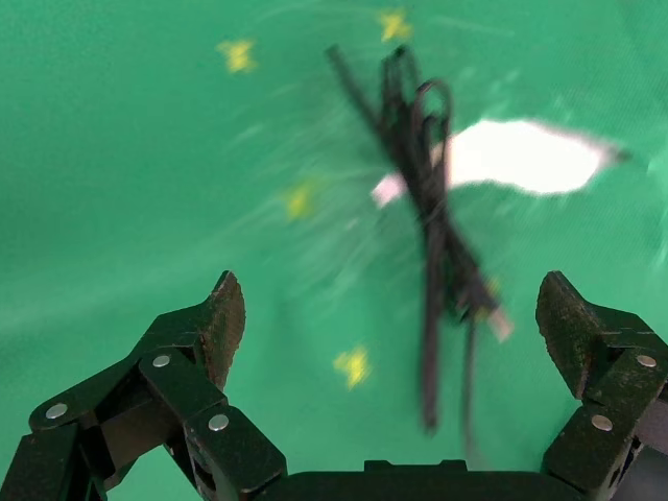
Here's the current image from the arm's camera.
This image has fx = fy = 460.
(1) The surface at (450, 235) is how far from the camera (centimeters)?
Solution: ~20.1 cm
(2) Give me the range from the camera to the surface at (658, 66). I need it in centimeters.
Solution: ~19.8 cm
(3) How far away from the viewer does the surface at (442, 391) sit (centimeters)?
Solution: ~20.1 cm
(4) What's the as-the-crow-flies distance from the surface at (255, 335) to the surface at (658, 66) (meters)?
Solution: ~0.219 m
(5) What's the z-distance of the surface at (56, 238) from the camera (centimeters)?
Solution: ~20.9 cm
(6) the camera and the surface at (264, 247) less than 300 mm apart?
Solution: yes
